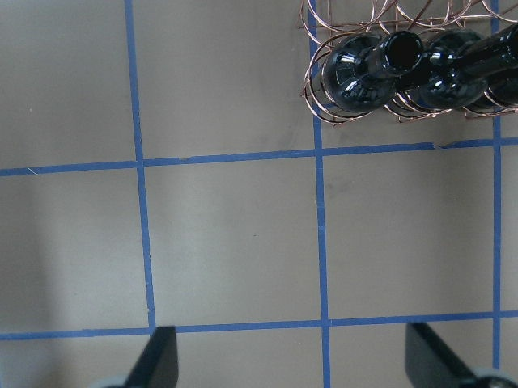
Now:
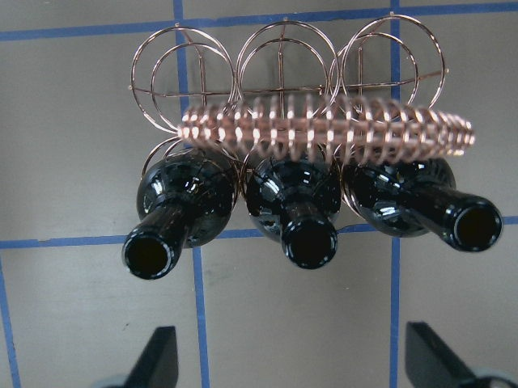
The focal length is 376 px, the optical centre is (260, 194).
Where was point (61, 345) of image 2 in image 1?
[194, 256]
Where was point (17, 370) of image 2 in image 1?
[152, 281]
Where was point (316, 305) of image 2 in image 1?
[425, 216]
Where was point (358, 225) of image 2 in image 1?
[463, 141]
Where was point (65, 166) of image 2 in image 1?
[208, 92]
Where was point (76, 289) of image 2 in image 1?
[211, 203]
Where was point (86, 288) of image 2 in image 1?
[219, 202]
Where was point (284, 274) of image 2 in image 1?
[397, 187]
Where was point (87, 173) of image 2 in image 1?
[227, 97]
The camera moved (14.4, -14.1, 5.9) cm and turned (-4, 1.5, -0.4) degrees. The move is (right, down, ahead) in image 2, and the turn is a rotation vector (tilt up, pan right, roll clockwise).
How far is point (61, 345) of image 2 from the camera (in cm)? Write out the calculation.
In image 1: (194, 256)
Lens distortion: small
Corrected for the turn = (194, 256) rotated by (4, -1.5, 0.4) degrees = (184, 229)
Parallax in x = 184 - 61 = 123 px
Pixels from centre = 184 - 260 = -76 px
Depth = (focal length * move right - pixels from centre * move ahead) / parallax = (376 * 14.4 - (-76) * 5.9) / 123 = (5414.4 - (-448.4)) / 123 = 5862.8 / 123 = 47.7 cm
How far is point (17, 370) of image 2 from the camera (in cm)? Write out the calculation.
In image 1: (152, 281)
Lens distortion: small
Corrected for the turn = (152, 281) rotated by (4, -1.5, 0.4) degrees = (142, 254)
Parallax in x = 142 - 17 = 125 px
Pixels from centre = 142 - 260 = -118 px
Depth = (focal length * move right - pixels from centre * move ahead) / parallax = (376 * 14.4 - (-118) * 5.9) / 125 = (5414.4 - (-696.2)) / 125 = 6110.6 / 125 = 48.9 cm
